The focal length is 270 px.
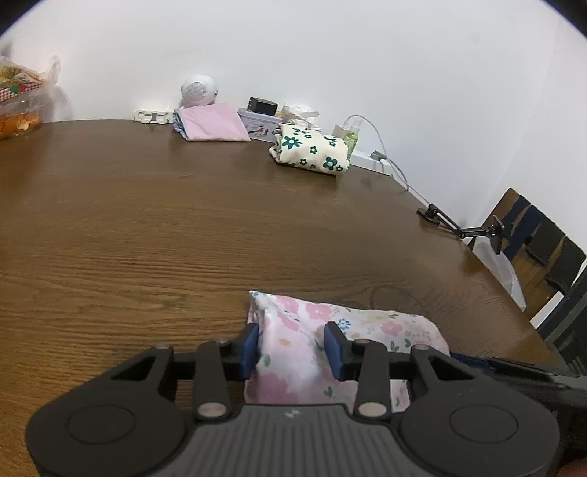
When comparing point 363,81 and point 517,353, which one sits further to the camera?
point 363,81

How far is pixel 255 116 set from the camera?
0.560 meters

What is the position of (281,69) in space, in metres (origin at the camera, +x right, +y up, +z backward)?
(-0.031, 0.486, -0.551)

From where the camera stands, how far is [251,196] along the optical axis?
13.97 inches

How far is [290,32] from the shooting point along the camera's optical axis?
485 mm

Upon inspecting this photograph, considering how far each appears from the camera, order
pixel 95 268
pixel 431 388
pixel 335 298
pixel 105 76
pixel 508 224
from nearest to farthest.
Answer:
1. pixel 431 388
2. pixel 95 268
3. pixel 335 298
4. pixel 105 76
5. pixel 508 224

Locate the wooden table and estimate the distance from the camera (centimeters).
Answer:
(146, 219), 25.0 centimeters

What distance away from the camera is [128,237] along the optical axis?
0.223 meters

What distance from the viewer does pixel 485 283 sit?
0.397 m

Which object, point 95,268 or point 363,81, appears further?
point 363,81

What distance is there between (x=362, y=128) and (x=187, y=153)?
0.517 m

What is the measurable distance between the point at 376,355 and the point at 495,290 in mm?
454

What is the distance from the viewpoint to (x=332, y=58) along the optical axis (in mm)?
551

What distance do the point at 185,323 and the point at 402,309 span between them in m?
0.208

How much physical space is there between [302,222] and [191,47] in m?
0.537

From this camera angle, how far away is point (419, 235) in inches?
17.50

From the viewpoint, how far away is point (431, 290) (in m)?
0.314

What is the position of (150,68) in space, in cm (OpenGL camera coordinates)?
(-34.2, 47.4, -45.8)
